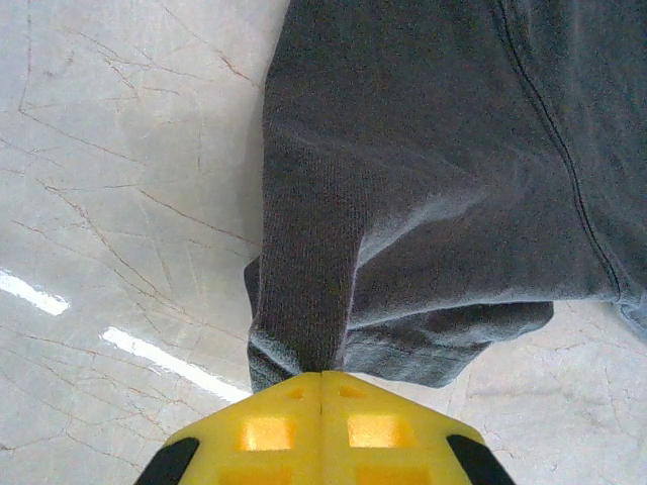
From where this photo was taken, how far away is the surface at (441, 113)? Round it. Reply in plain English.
0.16 metres from the camera.

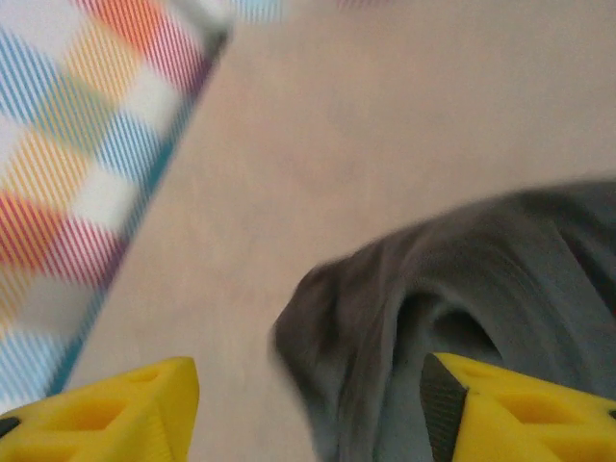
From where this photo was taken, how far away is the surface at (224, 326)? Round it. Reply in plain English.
0.41 metres from the camera.

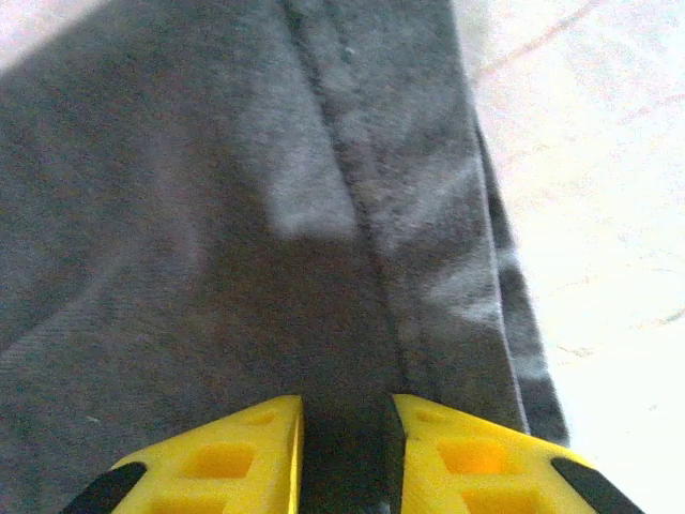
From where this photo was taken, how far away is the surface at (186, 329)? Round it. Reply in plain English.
0.09 metres from the camera.

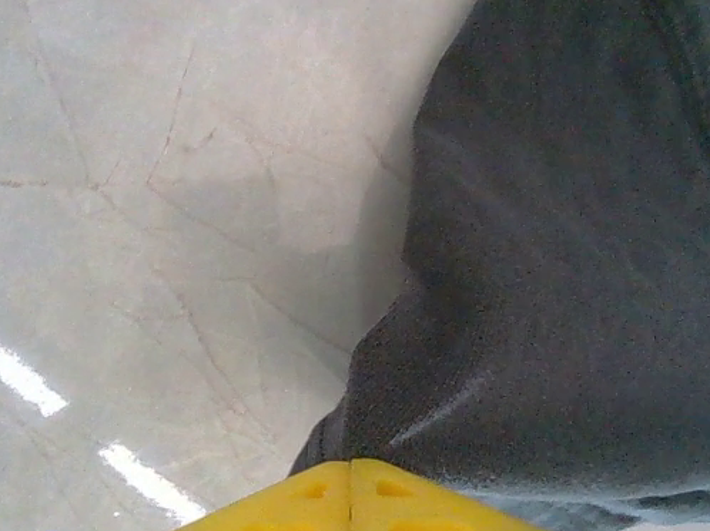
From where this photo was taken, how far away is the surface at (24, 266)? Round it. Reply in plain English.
0.15 metres from the camera.

